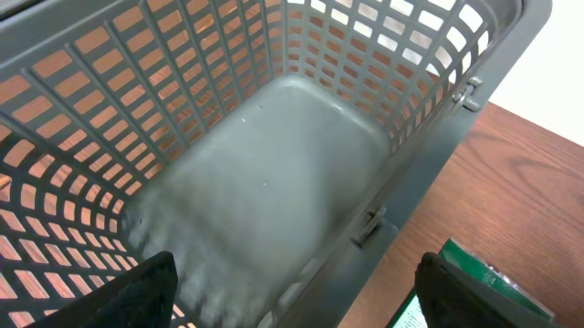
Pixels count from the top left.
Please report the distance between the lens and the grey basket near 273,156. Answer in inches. 17.6
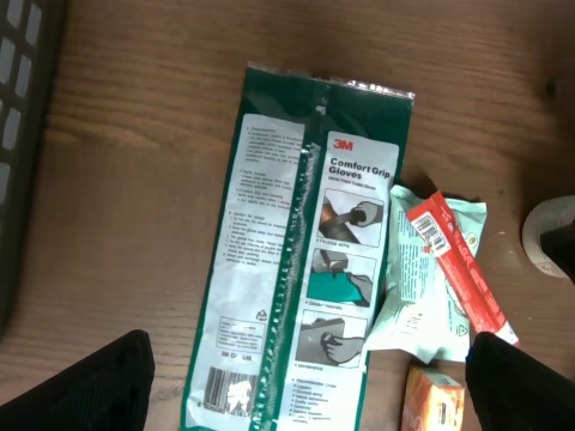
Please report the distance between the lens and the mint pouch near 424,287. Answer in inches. 11.1
